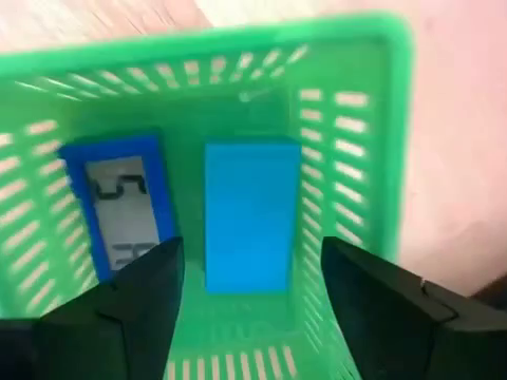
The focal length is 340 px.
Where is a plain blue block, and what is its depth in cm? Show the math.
Pixel: (248, 215)
Endpoints: (205, 217), (295, 217)
Size in pixels = 295 - 205 = 90 px
True size ≈ 3.4 cm
Depth = focal length * true size / size in pixels = 340 * 3.4 / 90 = 12.8 cm
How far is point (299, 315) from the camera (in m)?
0.173
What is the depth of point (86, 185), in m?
0.138
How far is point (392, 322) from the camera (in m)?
0.070
